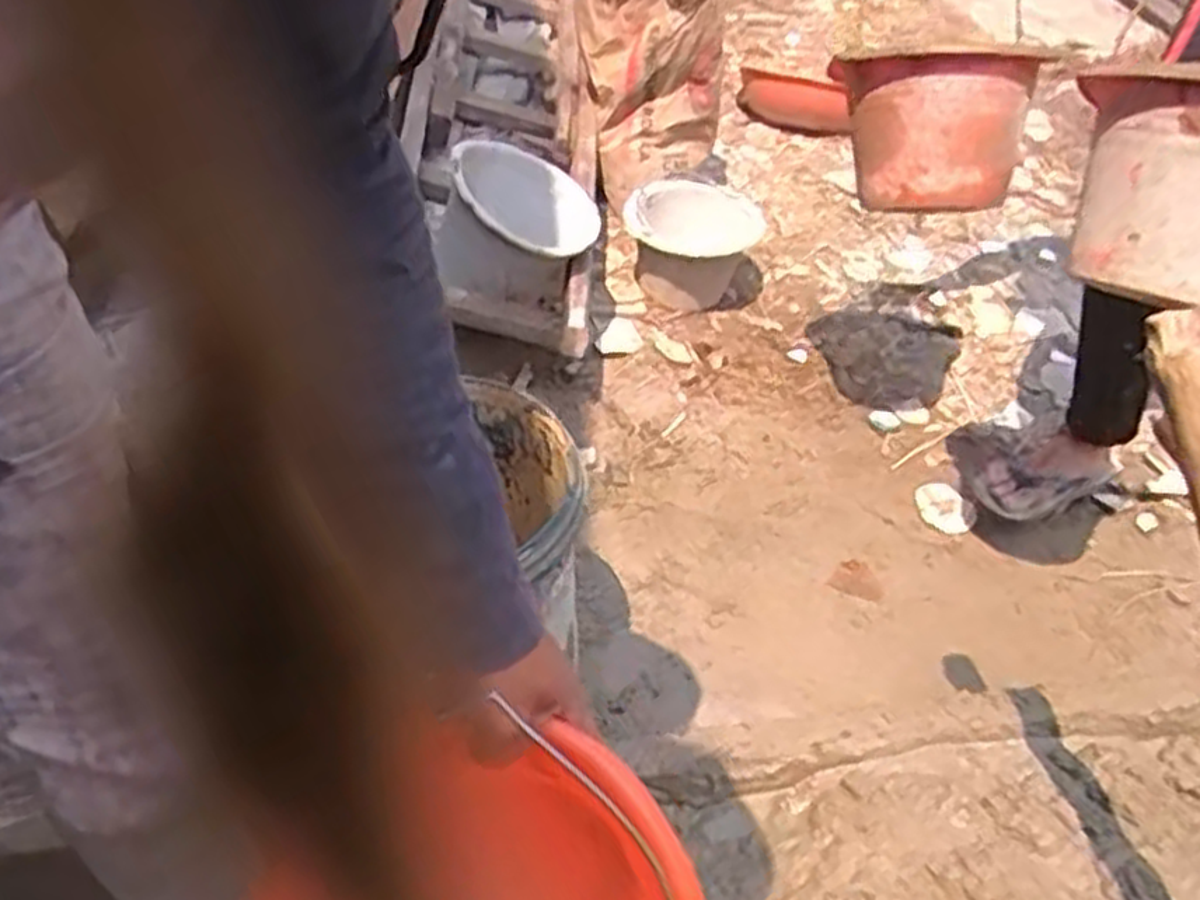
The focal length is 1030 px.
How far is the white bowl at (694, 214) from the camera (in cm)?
189.5
